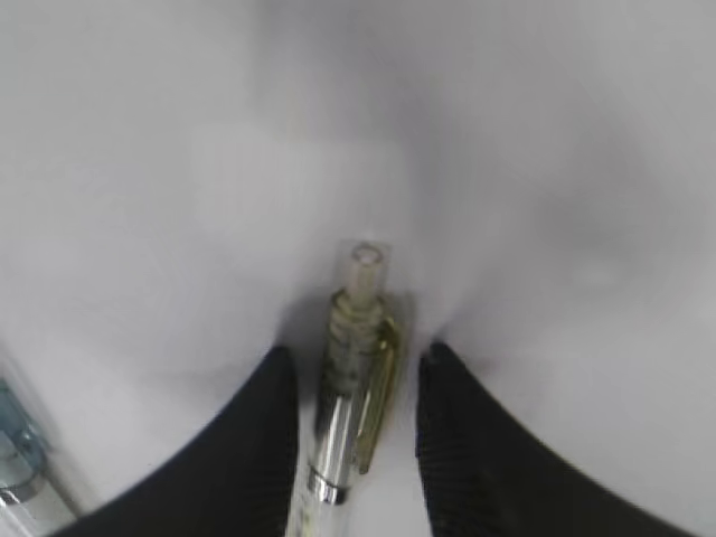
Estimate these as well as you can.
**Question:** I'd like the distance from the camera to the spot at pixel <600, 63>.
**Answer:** 3.5 inches

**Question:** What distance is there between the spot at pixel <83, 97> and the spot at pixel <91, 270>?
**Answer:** 1.3 inches

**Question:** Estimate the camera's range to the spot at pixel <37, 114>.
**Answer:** 3.6 inches

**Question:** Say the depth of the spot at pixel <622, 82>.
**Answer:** 3.5 inches

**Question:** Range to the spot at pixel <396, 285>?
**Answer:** 4.3 inches

